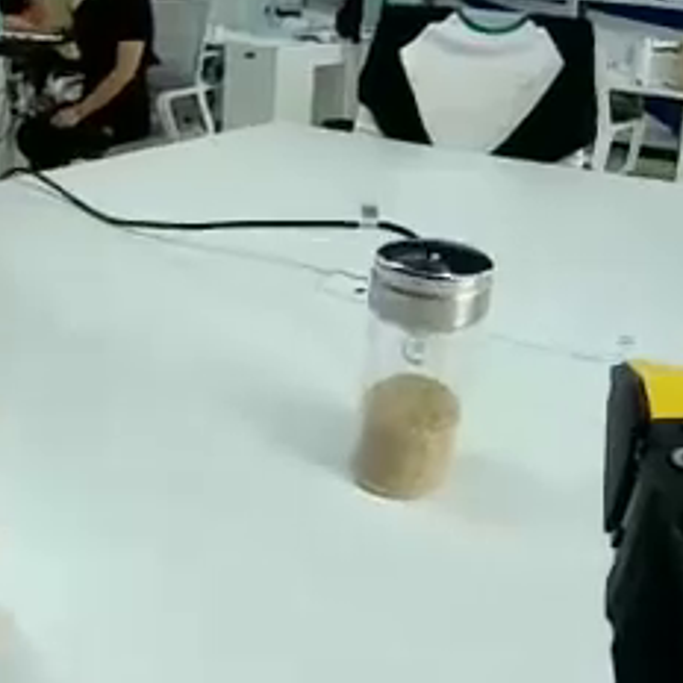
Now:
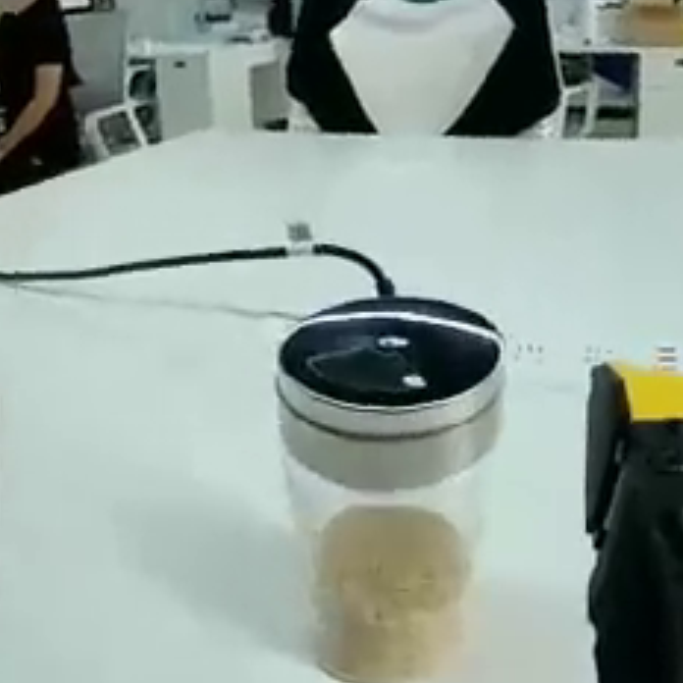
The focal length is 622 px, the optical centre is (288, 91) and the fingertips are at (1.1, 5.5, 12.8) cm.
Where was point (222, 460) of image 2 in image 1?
[288, 361]
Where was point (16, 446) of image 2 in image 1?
[125, 342]
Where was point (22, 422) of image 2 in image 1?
[131, 327]
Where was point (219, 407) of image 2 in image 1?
[290, 329]
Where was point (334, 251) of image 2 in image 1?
[394, 228]
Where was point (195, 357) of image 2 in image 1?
[275, 296]
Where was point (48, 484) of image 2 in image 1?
[152, 363]
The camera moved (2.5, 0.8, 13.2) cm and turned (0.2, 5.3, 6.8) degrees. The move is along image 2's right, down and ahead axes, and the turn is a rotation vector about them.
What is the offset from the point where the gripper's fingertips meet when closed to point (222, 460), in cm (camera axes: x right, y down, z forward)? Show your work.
Same point in image 1: (288, 361)
Lens distortion: too large to triangulate
Depth ≈ 25.2 cm
Right of the camera ≈ -3.1 cm
Down from the camera ≈ 17.3 cm
Offset = (right, down, depth) - fingertips = (-3.1, 17.3, 25.2) - (1.1, 5.5, 12.8) = (-4.2, 11.8, 12.4) cm
Would closing now pinch that exact spot? no
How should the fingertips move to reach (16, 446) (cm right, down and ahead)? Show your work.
Same point in image 1: (125, 342)
Lens distortion: too large to triangulate
Depth ≈ 25.5 cm
Right of the camera ≈ -13.8 cm
Down from the camera ≈ 18.0 cm
Offset = (right, down, depth) - fingertips = (-13.8, 18.0, 25.5) - (1.1, 5.5, 12.8) = (-14.9, 12.5, 12.7) cm
Would closing now pinch that exact spot? no
